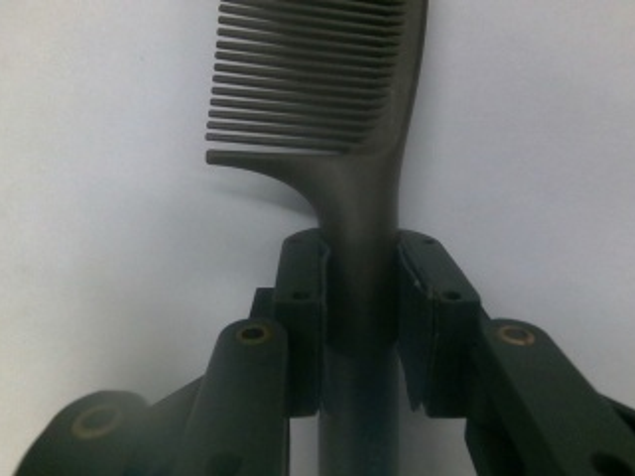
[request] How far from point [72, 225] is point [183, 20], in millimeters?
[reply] I get 67 millimeters.
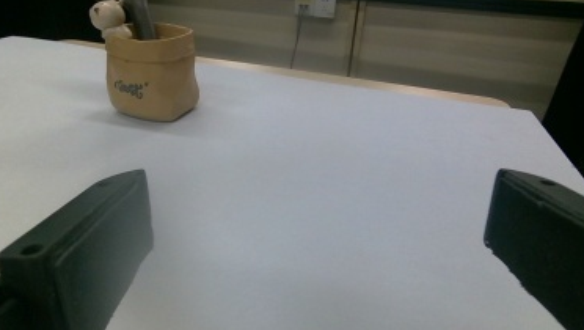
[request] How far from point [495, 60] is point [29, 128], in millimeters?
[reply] I get 1481 millimeters.
